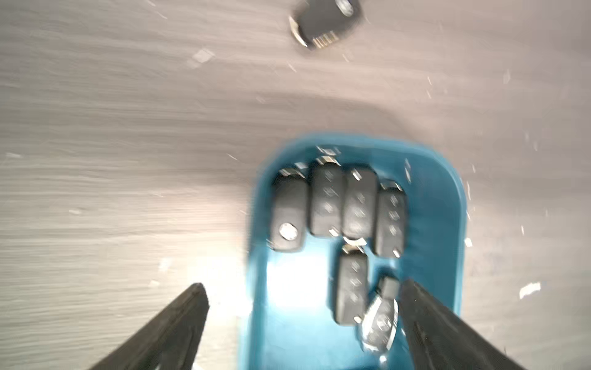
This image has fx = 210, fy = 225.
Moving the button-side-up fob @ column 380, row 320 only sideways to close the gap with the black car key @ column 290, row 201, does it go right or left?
Left.
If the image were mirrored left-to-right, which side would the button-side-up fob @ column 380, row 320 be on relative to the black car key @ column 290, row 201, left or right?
Left.
